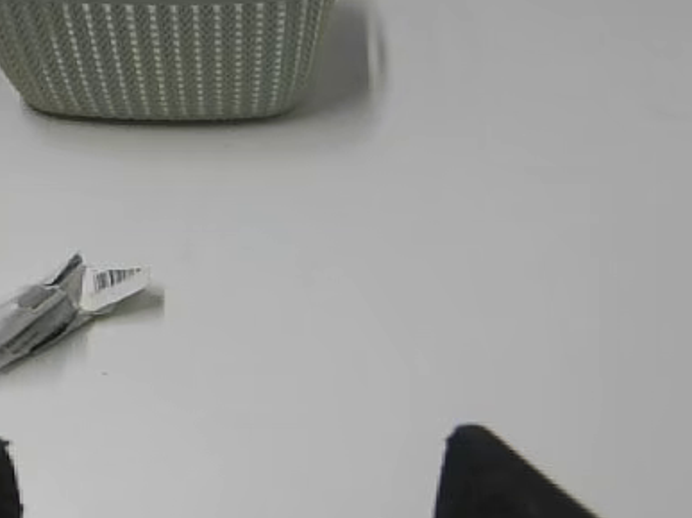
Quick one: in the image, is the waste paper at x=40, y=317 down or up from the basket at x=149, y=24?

down

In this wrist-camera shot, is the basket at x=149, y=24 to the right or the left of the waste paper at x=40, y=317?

right

